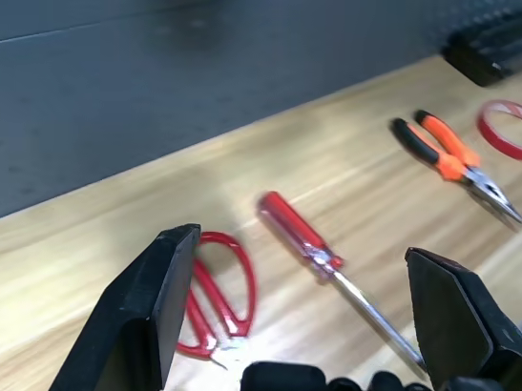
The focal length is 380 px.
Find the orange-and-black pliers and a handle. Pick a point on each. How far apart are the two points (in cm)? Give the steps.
Orange-and-black pliers: pixel (458, 162), depth ≈ 35.9 cm
Handle: pixel (424, 150), depth ≈ 36.7 cm
Difference across the image ≈ 3.3 cm
Depth difference = 36.7 − 35.9 = 0.8 cm
Straight-line distance = √(difference across the image² + depth difference²) = √(3.3² + 0.8²) = 3.4 cm
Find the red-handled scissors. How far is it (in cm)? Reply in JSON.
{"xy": [229, 353], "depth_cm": 25.2}
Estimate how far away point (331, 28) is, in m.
0.343
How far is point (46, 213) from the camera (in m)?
0.295
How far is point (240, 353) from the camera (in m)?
0.253
